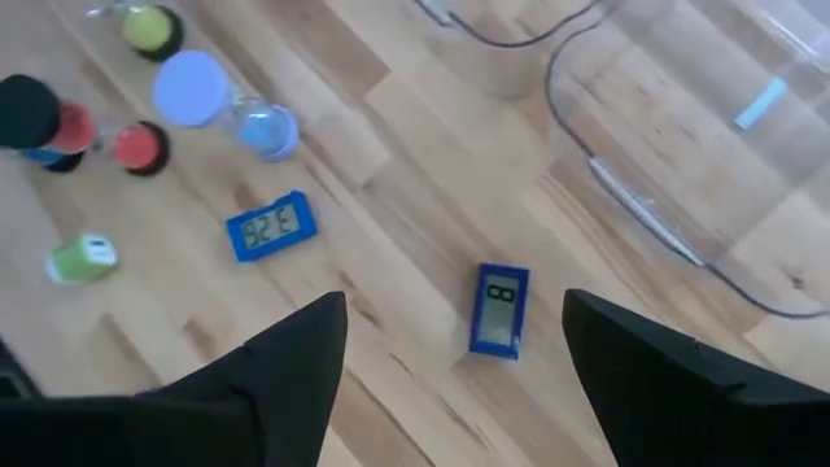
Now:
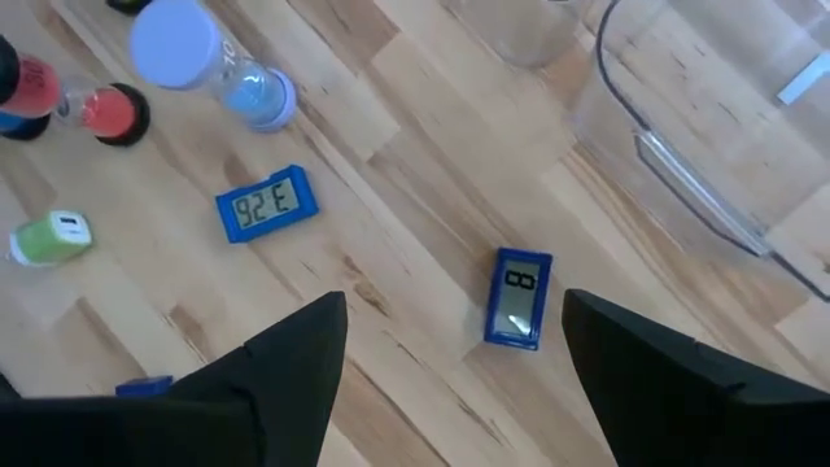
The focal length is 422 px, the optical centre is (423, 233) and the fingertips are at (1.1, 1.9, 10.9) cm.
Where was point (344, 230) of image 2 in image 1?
[340, 248]
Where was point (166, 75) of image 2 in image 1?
[184, 116]
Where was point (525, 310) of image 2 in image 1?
[506, 321]
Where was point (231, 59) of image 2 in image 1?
[239, 100]
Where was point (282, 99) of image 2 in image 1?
[285, 132]
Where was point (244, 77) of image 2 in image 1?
[251, 114]
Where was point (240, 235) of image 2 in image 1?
[247, 255]
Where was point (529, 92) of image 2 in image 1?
[509, 122]
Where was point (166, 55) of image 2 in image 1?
[186, 98]
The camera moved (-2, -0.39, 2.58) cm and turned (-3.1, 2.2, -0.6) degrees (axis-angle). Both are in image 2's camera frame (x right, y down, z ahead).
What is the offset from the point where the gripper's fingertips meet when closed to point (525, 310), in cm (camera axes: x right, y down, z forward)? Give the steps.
Match in image 1: (506, 321)
Lens distortion: small
With the camera's turn undone = (506, 321) rotated by (3.1, -2.2, 0.6) degrees = (488, 298)
Parallax in x = 488 - 525 = -37 px
Pixels from centre = 488 - 423 = 65 px
Depth = (focal length * move right - pixels from centre * move ahead) / parallax = (422 * (-2) - 65 * 2.58) / (-37) = (-844 - 167.7) / (-37) = -1011.7 / (-37) = 27.3 cm
Right of the camera = (x - centre x) * depth / focal length = (525 - 423) * 27.3 / 422 = 6.6 cm
Down from the camera = (y - centre y) * depth / focal length = (310 - 233) * 27.3 / 422 = 5.0 cm
From the fingertips = (right, down, depth) - fingertips = (6.6, 5.0, 27.3) - (1.1, 1.9, 10.9) = (5.5, 3.1, 16.4) cm
Between the fingers? no
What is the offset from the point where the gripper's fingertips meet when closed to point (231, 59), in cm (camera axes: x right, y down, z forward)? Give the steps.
Match in image 1: (239, 100)
Lens distortion: small
With the camera's turn undone = (239, 100) rotated by (3.1, -2.2, 0.6) degrees = (217, 70)
Parallax in x = 217 - 231 = -14 px
Pixels from centre = 217 - 423 = -206 px
Depth = (focal length * move right - pixels from centre * move ahead) / parallax = (422 * (-2) - (-206) * 2.58) / (-14) = (-844 - (-531.48)) / (-14) = -312.52 / (-14) = 22.3 cm
Right of the camera ~ -10.3 cm
Down from the camera ~ -9.4 cm
From the fingertips = (right, down, depth) - fingertips = (-10.3, -9.4, 22.3) - (1.1, 1.9, 10.9) = (-11.4, -11.3, 11.4) cm
Between the fingers? no
